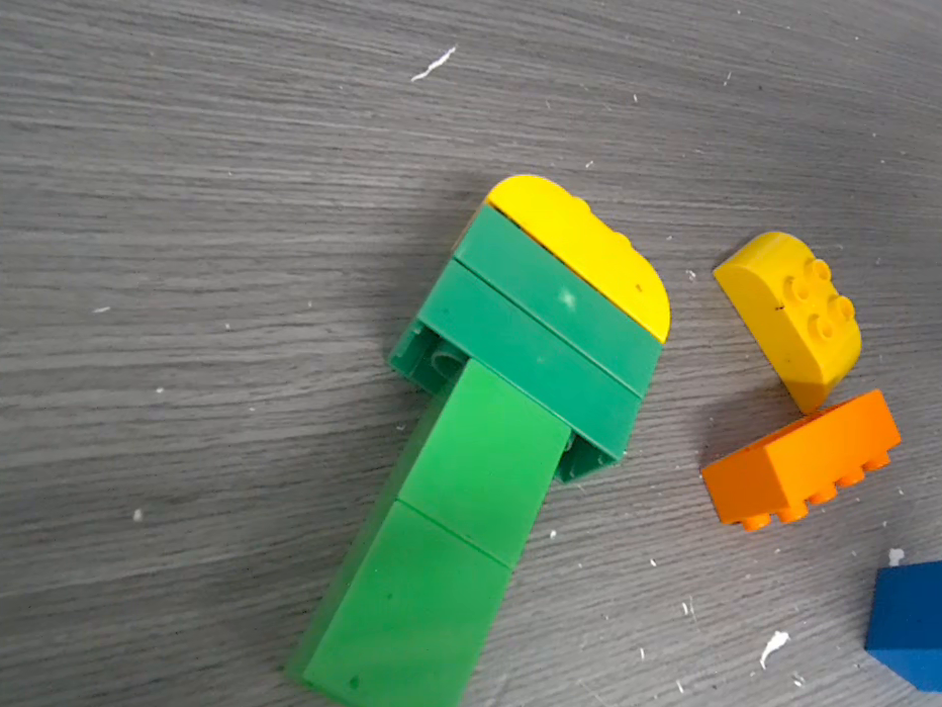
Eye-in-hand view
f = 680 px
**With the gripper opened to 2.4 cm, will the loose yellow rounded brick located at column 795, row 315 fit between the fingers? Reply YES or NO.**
NO.

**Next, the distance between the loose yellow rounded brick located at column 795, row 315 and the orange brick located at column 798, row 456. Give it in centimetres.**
About 6.0 cm.

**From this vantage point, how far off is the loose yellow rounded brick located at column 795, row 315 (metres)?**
About 0.243 m.

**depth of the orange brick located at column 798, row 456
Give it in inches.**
About 8.1 in.

